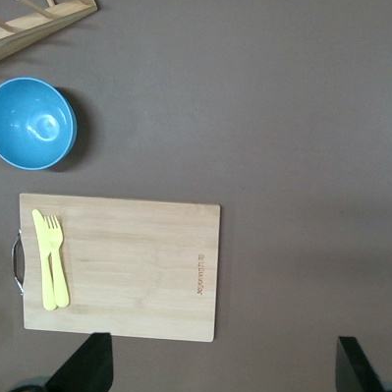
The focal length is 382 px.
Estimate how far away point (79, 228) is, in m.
0.63
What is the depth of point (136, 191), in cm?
63.0
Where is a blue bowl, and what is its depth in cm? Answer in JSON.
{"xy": [31, 123], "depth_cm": 59.6}
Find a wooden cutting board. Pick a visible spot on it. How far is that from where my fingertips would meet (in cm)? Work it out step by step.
Where the fingertips would meet: at (224, 357), depth ≈ 16.4 cm
Wooden cutting board: at (127, 268), depth ≈ 63.8 cm
Ahead = object depth − fingertip depth = 63.8 − 16.4 = 47.4 cm
Right of the fingertips ≈ -19.2 cm
Down from the fingertips ≈ 3.0 cm
Total distance = √(ahead² + right² + down²) = √(47.4² + (-19.2)² + 3.0²) = 51.2 cm
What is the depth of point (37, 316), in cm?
65.4
